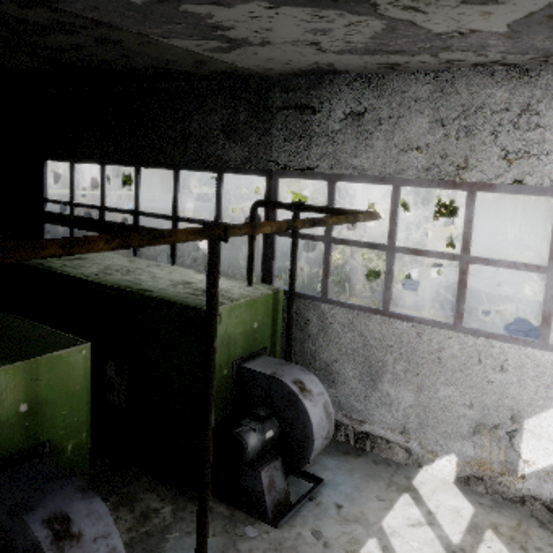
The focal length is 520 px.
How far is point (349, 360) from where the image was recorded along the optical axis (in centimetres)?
990

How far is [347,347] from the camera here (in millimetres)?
9878

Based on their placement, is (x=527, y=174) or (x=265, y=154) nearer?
(x=527, y=174)

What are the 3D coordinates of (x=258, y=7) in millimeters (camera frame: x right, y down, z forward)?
(-192, -3049, 5619)

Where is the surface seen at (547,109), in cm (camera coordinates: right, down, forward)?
(404, -250, 732)

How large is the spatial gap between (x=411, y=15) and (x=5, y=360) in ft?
18.6

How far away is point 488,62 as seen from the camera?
7408mm

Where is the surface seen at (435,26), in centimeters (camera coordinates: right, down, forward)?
(190, -298, 584)

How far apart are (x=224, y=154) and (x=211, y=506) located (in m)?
6.64

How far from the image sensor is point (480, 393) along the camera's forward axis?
8549 millimetres

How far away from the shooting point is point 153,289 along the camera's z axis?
28.9 feet

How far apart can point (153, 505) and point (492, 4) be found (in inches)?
317

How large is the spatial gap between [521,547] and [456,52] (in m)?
7.09

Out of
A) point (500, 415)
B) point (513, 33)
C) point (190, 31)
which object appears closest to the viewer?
point (513, 33)

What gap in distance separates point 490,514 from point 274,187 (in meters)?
6.78

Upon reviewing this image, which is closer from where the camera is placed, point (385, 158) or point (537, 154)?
point (537, 154)

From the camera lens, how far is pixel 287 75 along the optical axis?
379 inches

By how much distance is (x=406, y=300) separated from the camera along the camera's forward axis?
22061 millimetres

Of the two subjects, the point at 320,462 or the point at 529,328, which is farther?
the point at 529,328

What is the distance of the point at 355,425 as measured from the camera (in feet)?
32.9

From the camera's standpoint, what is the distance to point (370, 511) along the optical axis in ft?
27.0

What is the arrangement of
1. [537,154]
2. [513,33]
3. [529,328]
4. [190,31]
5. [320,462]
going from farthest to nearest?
[529,328] > [320,462] > [537,154] > [190,31] > [513,33]

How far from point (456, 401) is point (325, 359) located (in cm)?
256
